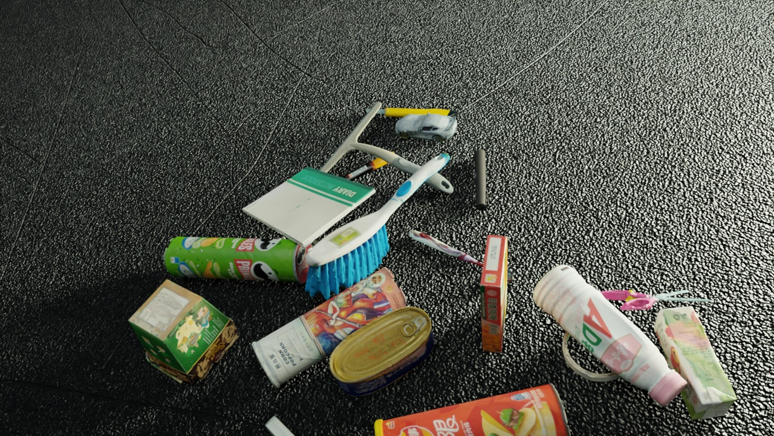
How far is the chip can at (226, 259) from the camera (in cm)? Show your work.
Opposite edges: (163, 256), (307, 262)
Physical size across the view ≈ 23.3 cm
Size in pixels = √((307 − 163)² + (262 − 256)²) = 144 px
Focal length ≈ 550 px
Depth = focal length × physical size / size in pixels = 550 × 23.3 / 144 = 89.0 cm
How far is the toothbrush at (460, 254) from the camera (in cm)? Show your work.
Opposite edges: (409, 231), (513, 276)
Physical size across the view ≈ 17.4 cm
Size in pixels = √((513 − 409)² + (276 − 231)²) = 113 px
Depth = focal length × physical size / size in pixels = 550 × 17.4 / 113 = 84.7 cm
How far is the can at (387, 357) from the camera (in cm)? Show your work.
Opposite edges: (336, 380), (430, 320)
Physical size across the view ≈ 15.1 cm
Size in pixels = √((430 − 336)² + (380 − 320)²) = 112 px
Depth = focal length × physical size / size in pixels = 550 × 15.1 / 112 = 74.2 cm
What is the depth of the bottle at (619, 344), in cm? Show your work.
Opposite edges: (545, 274), (673, 399)
Physical size across the view ≈ 22.0 cm
Size in pixels = √((673 − 545)² + (399 − 274)²) = 179 px
Depth = focal length × physical size / size in pixels = 550 × 22.0 / 179 = 67.6 cm
